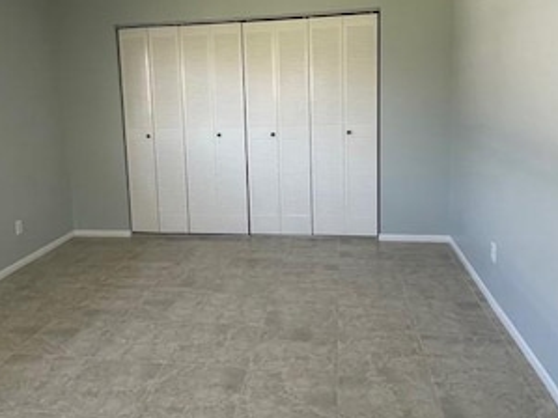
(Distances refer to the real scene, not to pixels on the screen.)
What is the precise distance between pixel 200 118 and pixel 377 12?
1815mm

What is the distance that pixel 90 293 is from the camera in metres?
3.34

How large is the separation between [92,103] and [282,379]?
3215 millimetres

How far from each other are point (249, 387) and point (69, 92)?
3.35 meters

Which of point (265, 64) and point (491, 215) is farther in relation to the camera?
point (265, 64)

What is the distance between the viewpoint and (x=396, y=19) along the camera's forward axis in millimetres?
3800

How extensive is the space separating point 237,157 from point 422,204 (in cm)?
170

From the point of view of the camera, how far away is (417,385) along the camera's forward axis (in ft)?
7.67

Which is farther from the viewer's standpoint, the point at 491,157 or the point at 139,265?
the point at 139,265

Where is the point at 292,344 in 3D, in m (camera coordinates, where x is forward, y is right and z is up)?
(2.69, 0.06, -0.73)

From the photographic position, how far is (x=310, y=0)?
3.83m

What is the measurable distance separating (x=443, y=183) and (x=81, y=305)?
10.0 ft

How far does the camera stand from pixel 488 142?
3024 millimetres

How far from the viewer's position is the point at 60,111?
14.1 ft

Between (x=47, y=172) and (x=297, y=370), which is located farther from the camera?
(x=47, y=172)

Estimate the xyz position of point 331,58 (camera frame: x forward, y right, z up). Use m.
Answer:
(3.96, 0.44, 1.33)

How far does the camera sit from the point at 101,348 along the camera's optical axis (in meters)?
2.66

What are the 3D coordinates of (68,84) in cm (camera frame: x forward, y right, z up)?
(425, -204, 121)

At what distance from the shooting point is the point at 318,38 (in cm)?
393

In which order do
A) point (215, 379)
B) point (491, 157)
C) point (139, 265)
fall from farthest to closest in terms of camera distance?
point (139, 265), point (491, 157), point (215, 379)

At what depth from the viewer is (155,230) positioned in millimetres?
4601

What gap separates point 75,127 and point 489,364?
3900 millimetres

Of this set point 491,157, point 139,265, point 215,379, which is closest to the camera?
point 215,379
